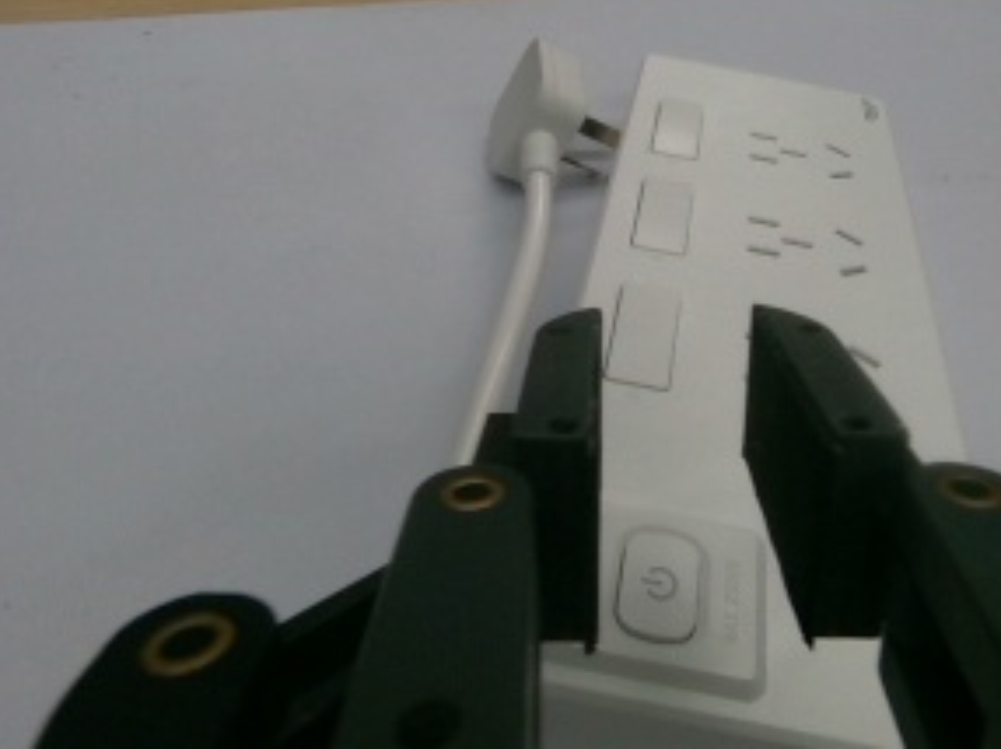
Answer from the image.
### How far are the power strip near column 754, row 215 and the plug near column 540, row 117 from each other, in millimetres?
Approx. 68 mm

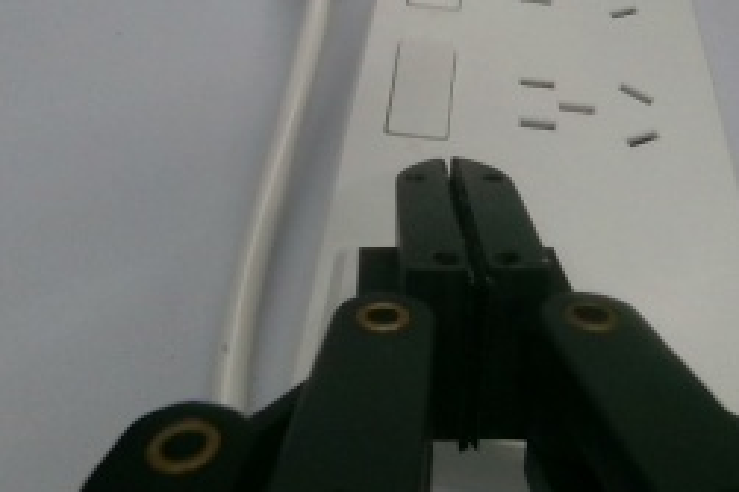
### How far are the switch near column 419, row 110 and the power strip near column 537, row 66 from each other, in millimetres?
Approx. 33 mm

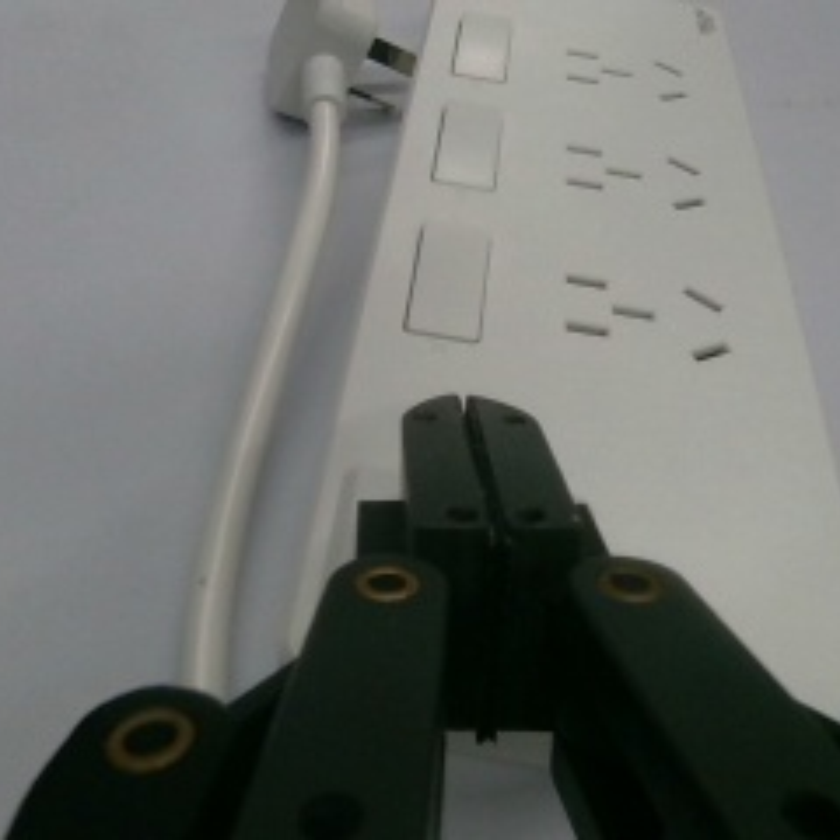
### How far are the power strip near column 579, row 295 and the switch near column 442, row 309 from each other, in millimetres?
Approx. 27 mm

